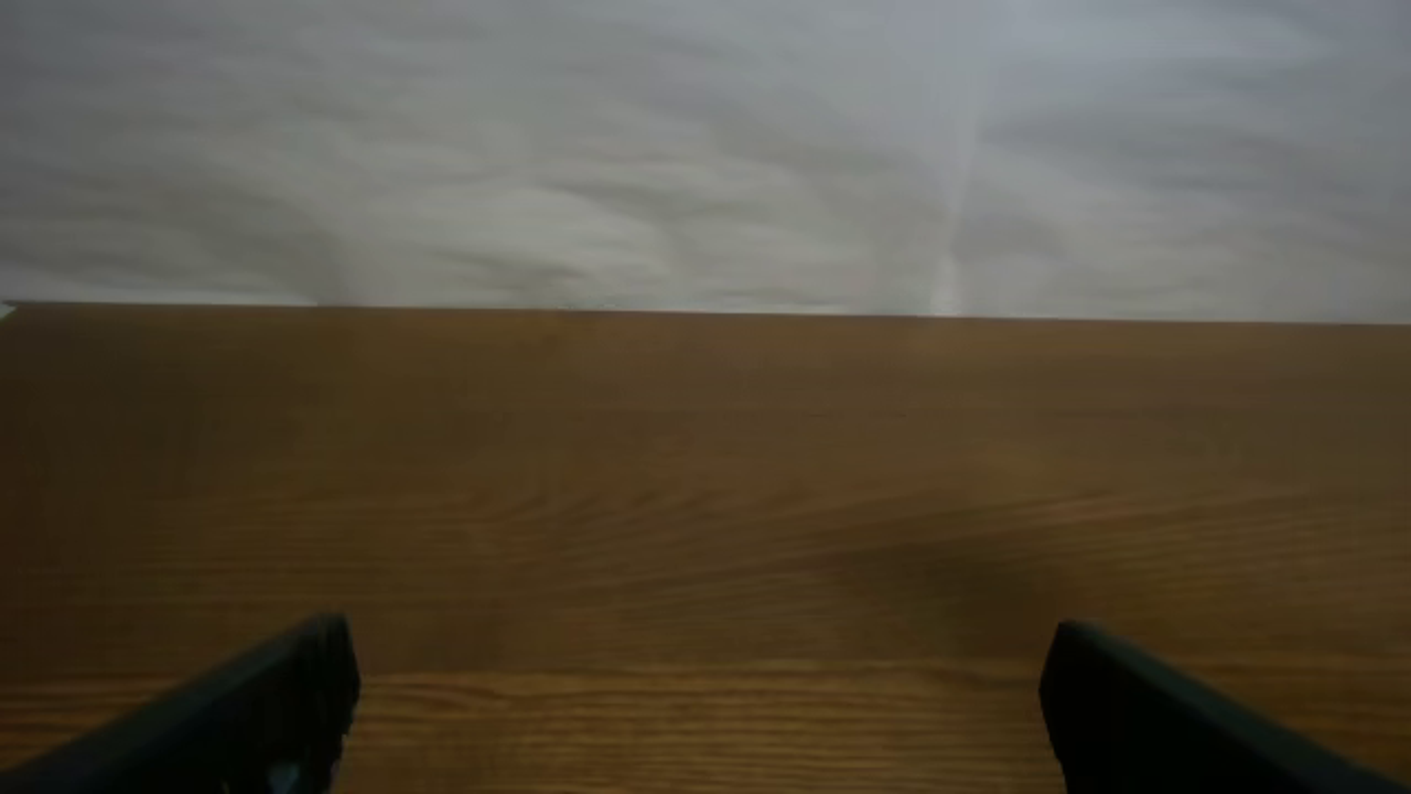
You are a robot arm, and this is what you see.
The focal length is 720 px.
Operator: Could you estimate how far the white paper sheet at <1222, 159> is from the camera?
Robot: 60.4 cm
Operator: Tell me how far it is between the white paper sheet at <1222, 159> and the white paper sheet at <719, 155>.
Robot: 43.0 cm
